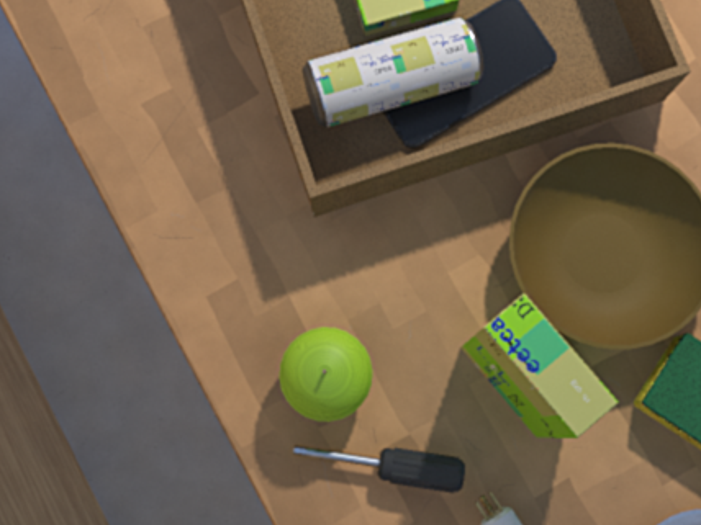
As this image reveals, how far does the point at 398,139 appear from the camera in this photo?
88.0 centimetres

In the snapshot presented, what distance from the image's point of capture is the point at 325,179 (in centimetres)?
87.5

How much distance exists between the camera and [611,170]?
2.808 ft

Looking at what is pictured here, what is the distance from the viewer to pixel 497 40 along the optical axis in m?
0.883

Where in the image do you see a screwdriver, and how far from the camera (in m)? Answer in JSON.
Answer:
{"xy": [403, 466], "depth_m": 0.819}

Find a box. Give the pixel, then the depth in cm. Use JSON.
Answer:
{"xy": [539, 373], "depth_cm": 69.0}

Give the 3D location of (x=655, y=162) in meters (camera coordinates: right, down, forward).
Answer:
(0.235, -0.077, 0.837)

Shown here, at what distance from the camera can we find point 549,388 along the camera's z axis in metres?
0.689

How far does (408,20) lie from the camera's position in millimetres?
886

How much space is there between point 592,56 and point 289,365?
0.355 meters

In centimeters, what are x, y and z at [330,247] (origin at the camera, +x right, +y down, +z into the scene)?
(-1.6, -1.2, 87.0)

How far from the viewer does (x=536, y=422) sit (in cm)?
78.9

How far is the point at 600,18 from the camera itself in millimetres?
894

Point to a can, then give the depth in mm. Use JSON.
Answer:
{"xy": [393, 72], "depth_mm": 822}
